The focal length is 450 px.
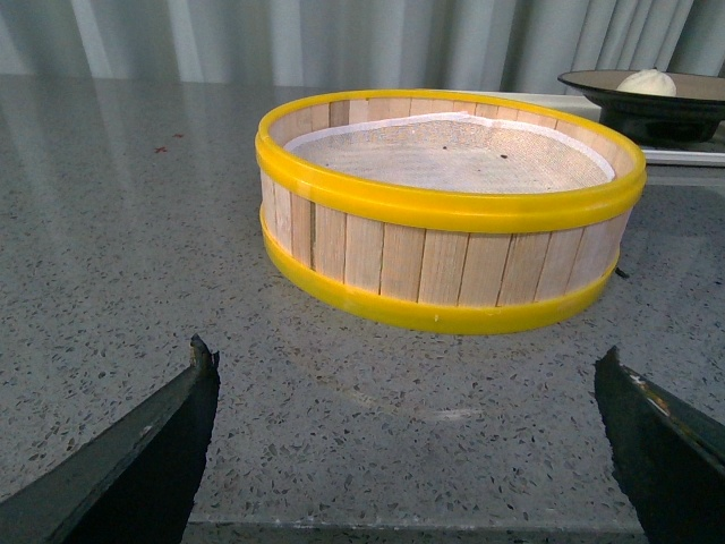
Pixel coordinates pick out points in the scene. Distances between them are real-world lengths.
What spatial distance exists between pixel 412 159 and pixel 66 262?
0.233 m

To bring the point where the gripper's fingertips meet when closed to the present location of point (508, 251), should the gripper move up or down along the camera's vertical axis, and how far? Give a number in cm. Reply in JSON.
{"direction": "up", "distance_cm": 3.3}

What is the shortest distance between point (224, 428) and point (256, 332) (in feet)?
0.176

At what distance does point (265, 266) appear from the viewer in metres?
0.251

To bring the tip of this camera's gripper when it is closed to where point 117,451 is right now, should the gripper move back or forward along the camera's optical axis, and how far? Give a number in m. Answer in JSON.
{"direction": "back", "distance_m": 0.033}

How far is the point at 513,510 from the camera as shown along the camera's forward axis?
0.135 meters

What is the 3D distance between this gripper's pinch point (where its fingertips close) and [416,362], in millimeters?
92

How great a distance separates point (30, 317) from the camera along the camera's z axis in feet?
0.671

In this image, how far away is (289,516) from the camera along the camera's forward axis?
0.132 m

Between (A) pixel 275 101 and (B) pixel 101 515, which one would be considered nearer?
(B) pixel 101 515

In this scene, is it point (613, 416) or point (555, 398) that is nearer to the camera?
point (613, 416)

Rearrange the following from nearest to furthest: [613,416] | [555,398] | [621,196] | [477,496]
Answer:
[613,416] < [477,496] < [555,398] < [621,196]

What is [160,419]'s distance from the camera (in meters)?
0.076

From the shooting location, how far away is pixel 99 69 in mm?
693

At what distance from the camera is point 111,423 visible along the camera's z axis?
15.7 centimetres

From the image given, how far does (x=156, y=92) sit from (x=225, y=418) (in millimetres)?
641

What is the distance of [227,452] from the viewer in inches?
5.89

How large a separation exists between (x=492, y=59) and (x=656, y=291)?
0.572 meters

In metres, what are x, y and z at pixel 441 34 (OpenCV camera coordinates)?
(0.124, -0.381, 0.701)

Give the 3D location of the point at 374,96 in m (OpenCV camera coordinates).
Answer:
(0.010, -0.140, 0.347)

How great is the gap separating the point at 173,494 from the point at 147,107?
1.996 feet

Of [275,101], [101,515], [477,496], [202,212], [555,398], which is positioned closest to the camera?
[101,515]

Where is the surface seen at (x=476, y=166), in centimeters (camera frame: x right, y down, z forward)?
(8.3, -8.2, 32.9)

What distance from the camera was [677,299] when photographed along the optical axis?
239 millimetres

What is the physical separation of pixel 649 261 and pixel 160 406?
0.953 ft

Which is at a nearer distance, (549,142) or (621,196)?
(621,196)

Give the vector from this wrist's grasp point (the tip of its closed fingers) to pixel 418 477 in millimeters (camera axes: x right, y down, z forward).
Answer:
(9, 42, 42)
